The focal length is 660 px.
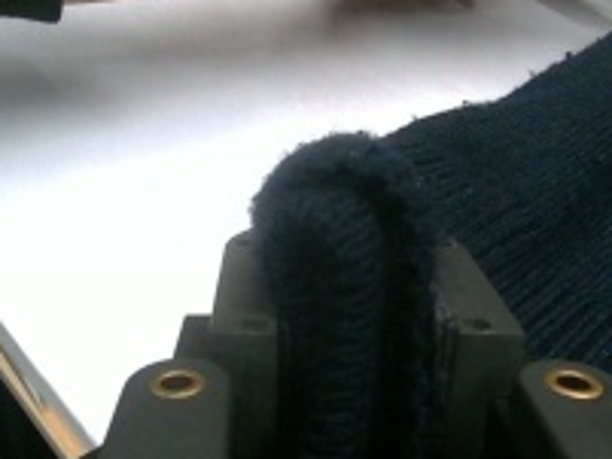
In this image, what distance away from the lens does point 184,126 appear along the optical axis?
181 mm

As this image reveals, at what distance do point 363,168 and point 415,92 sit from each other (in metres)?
0.119

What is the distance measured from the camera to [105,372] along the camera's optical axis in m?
0.125

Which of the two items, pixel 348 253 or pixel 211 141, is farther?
pixel 211 141

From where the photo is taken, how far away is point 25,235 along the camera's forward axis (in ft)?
0.494

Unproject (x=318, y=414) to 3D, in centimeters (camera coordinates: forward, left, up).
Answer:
(8.1, -0.1, -2.3)

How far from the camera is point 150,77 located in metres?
0.195

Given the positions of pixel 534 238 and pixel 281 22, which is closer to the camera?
pixel 534 238

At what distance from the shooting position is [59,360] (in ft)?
0.425

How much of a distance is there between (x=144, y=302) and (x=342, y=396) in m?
0.069

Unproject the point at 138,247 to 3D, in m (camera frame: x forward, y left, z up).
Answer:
(0.151, 0.039, -0.004)

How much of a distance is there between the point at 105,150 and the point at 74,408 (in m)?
0.080

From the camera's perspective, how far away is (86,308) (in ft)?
0.454

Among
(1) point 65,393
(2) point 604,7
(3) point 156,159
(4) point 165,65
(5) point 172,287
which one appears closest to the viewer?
(1) point 65,393

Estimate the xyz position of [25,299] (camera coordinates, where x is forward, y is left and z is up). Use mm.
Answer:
(139, 60, -15)

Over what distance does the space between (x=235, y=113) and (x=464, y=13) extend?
9.7 cm

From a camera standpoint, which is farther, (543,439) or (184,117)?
(184,117)

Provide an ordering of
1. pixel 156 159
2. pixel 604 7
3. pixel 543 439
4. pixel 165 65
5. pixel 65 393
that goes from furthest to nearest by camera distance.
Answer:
pixel 604 7 → pixel 165 65 → pixel 156 159 → pixel 65 393 → pixel 543 439

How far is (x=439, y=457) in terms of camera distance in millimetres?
81

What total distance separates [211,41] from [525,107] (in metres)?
0.098

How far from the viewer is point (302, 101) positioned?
0.192 metres

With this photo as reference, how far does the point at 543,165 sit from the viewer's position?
0.158 metres

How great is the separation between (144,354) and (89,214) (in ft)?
0.156
